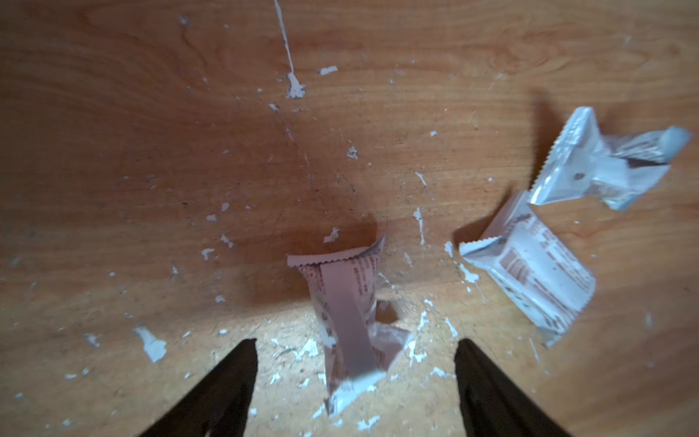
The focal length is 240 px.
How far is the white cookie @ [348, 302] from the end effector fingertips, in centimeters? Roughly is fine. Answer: 2
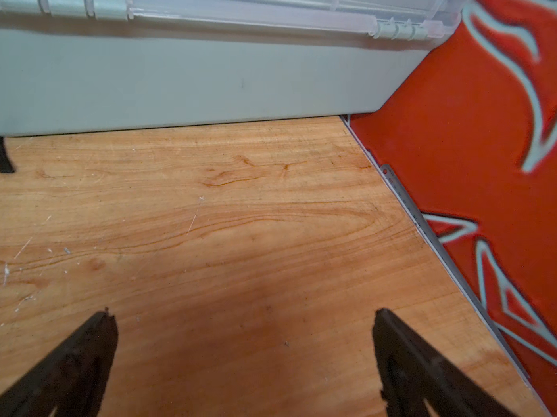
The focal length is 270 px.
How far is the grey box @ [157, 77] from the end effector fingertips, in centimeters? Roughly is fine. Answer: 17
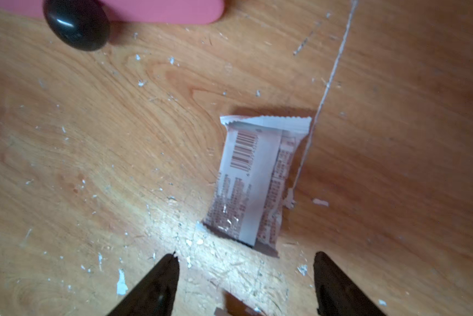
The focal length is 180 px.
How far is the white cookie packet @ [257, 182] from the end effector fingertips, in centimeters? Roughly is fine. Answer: 4
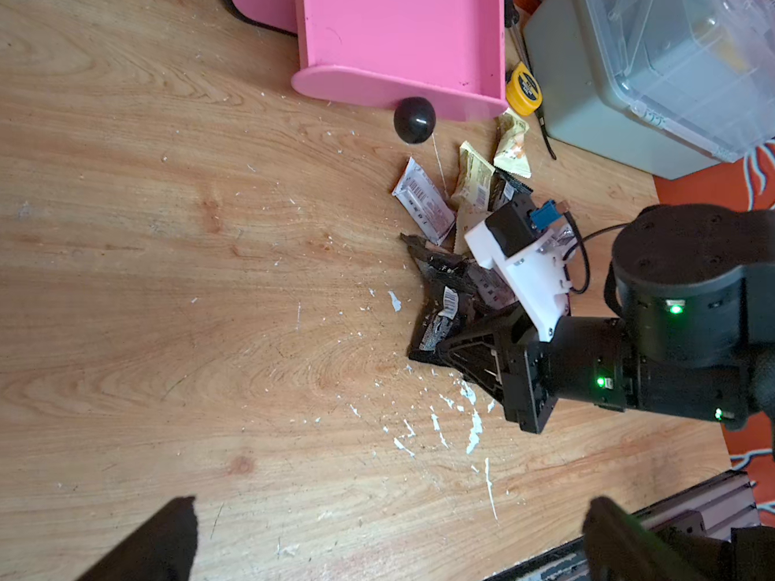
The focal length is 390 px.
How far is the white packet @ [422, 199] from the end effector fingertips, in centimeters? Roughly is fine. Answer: 32
